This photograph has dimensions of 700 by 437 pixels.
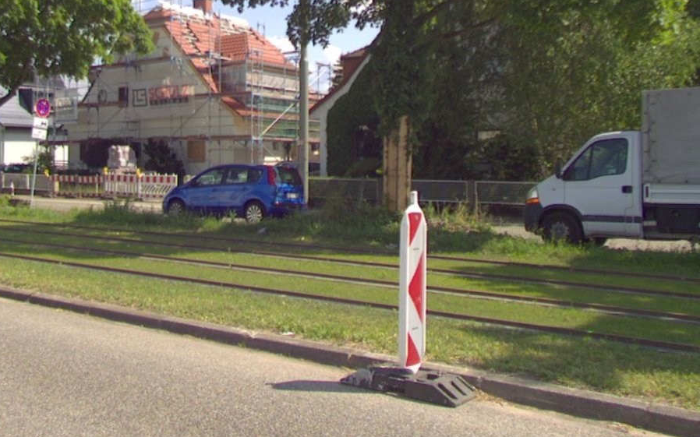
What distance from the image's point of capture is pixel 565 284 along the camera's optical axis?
1052 centimetres

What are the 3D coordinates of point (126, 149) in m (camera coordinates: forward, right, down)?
(39.11, -11.57, -3.42)

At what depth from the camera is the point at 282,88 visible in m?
40.1

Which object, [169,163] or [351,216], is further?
[169,163]

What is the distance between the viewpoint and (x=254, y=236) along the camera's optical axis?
1625cm

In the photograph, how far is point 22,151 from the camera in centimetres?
4805

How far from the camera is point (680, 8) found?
49.5 feet

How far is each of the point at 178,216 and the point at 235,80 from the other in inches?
826

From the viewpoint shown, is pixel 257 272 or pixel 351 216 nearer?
pixel 257 272

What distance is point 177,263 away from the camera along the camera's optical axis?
11.8 m

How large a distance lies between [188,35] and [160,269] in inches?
1234

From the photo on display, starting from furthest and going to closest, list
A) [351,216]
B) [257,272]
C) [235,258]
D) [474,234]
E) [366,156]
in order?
[366,156], [351,216], [474,234], [235,258], [257,272]

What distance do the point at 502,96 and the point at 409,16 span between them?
10378mm

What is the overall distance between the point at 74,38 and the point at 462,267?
23.3 meters

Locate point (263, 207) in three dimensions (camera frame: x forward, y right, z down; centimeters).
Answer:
(1870, -211, -25)

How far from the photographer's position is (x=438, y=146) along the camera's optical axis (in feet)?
87.1

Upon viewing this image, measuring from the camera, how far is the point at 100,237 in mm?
16039

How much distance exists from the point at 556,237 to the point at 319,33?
7.24 m

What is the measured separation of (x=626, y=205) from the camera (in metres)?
14.5

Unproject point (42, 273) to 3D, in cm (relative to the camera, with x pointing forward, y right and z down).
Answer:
(1037, -425, 77)

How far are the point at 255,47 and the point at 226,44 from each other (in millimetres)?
1609

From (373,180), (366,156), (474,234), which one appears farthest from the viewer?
(366,156)

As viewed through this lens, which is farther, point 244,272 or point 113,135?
point 113,135
